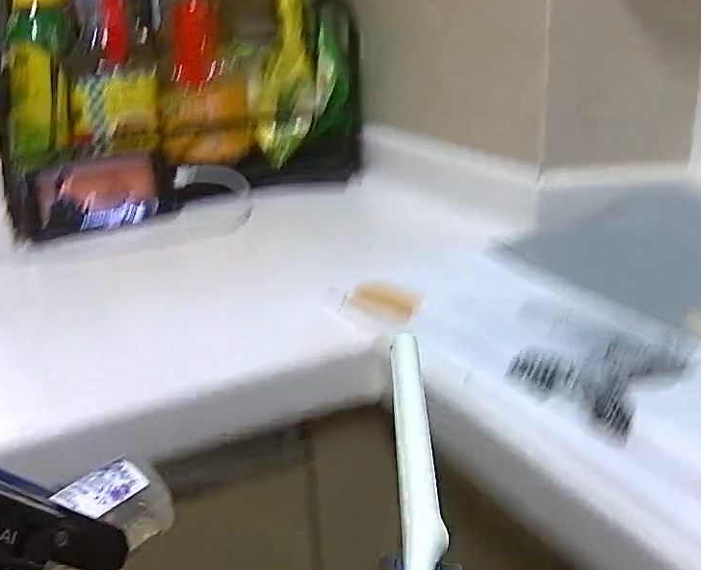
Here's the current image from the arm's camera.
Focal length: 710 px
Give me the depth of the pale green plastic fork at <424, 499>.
13.0 cm
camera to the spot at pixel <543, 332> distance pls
41.9 cm
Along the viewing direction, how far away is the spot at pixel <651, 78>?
65.6 cm
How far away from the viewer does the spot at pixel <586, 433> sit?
31.9 cm
